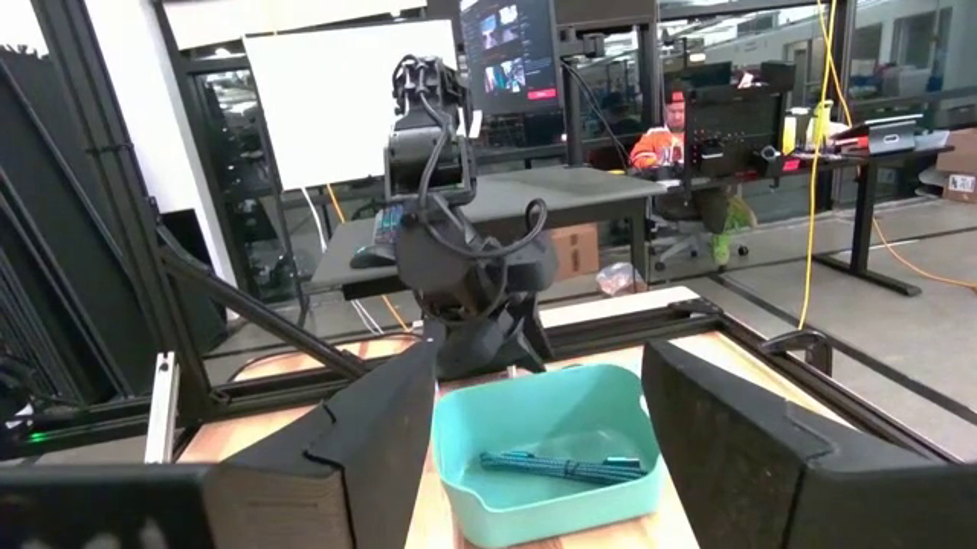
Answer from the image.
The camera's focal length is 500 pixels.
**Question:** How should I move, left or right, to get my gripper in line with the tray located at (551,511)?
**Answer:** Right.

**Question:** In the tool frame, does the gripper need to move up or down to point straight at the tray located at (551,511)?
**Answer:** Down.

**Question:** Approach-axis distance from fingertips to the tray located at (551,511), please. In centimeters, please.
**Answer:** 19.6 centimeters.

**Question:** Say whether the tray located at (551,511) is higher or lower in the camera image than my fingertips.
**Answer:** Lower.

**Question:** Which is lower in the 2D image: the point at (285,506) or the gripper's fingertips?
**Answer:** The point at (285,506).

